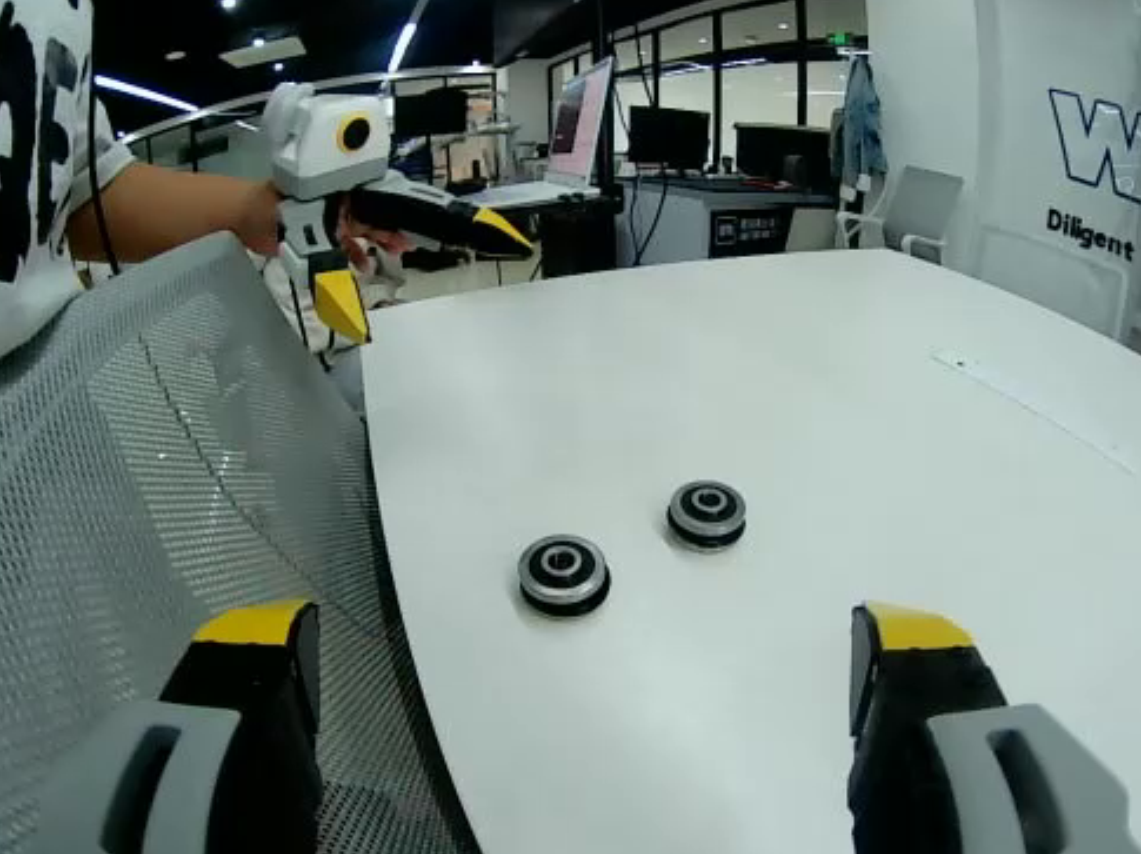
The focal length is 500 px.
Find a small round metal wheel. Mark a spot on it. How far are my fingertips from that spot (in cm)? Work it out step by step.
Where the fingertips would meet: at (585, 607), depth ≈ 12.5 cm
Small round metal wheel: at (561, 570), depth ≈ 22.9 cm
Forward = object depth - fingertip depth = 22.9 - 12.5 = 10.4 cm
Right of the fingertips ≈ -0.9 cm
Down from the fingertips ≈ 3.0 cm
Distance = √(forward² + right² + down²) = √(10.4² + (-0.9)² + 3.0²) = 10.9 cm
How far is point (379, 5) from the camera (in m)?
2.809
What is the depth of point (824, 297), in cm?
66.8
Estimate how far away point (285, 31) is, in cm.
268.9
